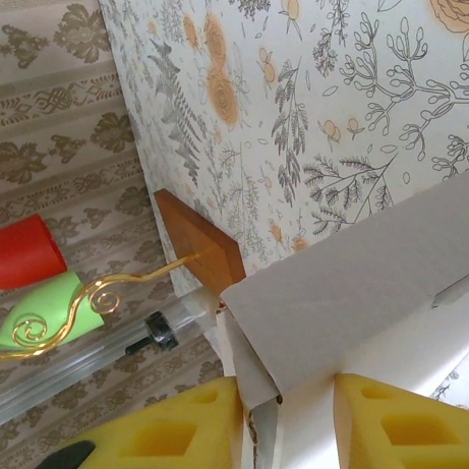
| delta to the paper box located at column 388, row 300 (gripper frame) | right 0.023 m, up 0.020 m, forward 0.010 m |
| gap fingertips the wooden board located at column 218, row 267 | 0.390 m |
